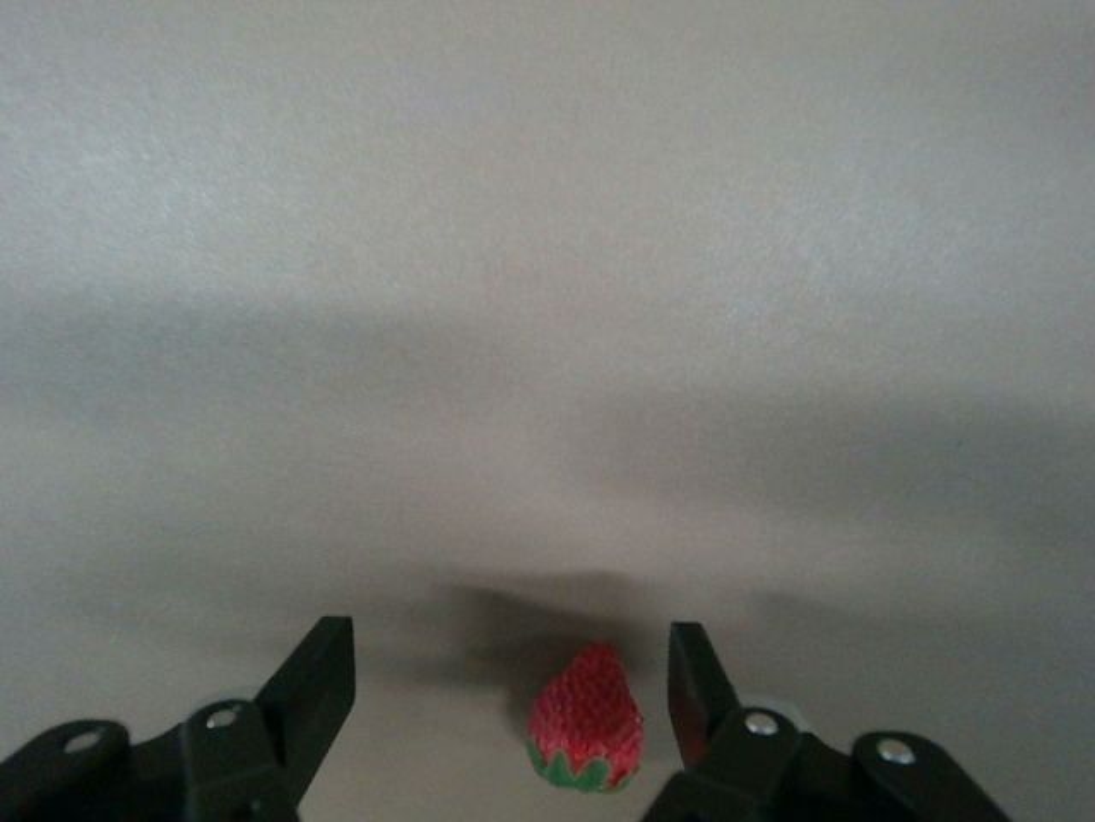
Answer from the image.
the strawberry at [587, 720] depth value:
6 inches
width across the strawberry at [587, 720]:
1 inch
